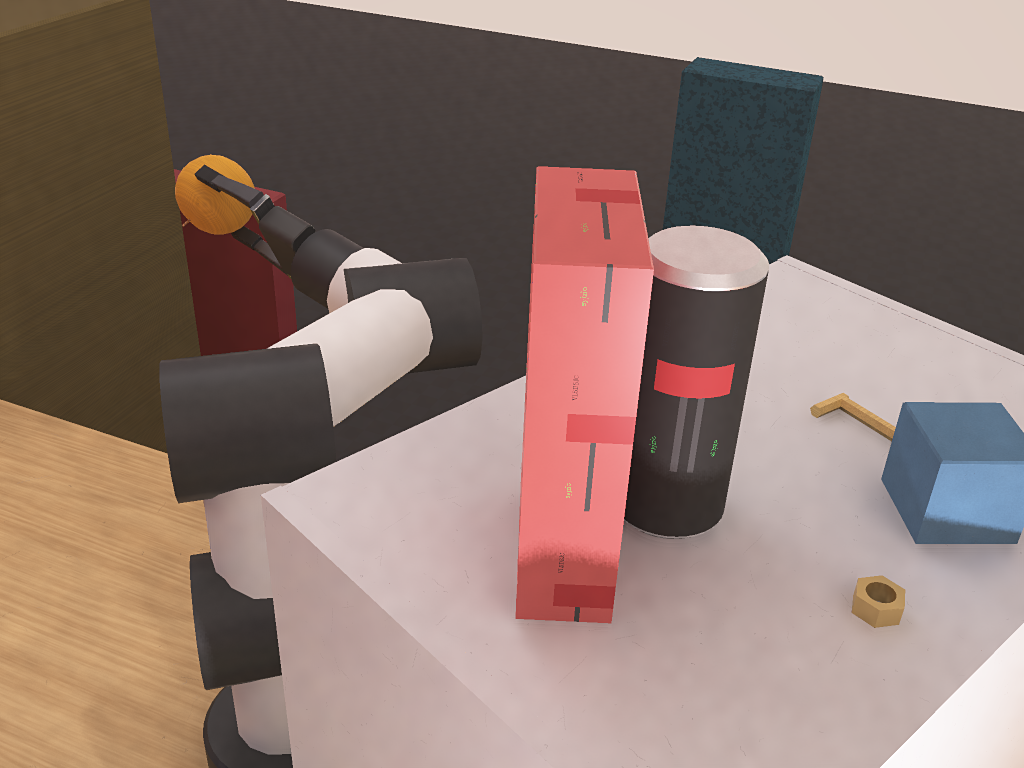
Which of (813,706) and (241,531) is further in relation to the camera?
(241,531)

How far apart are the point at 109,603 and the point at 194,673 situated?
134 millimetres

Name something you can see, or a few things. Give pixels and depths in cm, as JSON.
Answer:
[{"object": "can", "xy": [693, 378], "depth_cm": 43.0}, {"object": "nut", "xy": [882, 594], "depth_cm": 45.0}]

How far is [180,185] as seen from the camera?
1077mm

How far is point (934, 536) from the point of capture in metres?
0.48

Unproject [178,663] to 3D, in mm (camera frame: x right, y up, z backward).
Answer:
(-306, -256, -974)

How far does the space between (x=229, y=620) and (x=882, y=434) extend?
0.47m

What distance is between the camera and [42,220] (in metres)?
1.41

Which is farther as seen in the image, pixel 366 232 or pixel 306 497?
pixel 366 232

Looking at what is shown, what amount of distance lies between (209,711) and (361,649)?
19.05 inches

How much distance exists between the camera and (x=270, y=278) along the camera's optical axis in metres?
1.89

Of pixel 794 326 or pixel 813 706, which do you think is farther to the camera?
pixel 794 326

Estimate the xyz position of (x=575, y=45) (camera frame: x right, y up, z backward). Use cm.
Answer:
(30.6, 162.9, -510.6)

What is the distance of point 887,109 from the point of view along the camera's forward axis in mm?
4448

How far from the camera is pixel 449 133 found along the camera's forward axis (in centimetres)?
401.7

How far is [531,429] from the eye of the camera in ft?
1.26

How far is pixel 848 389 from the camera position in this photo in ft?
1.95

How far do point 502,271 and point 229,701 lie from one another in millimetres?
2259
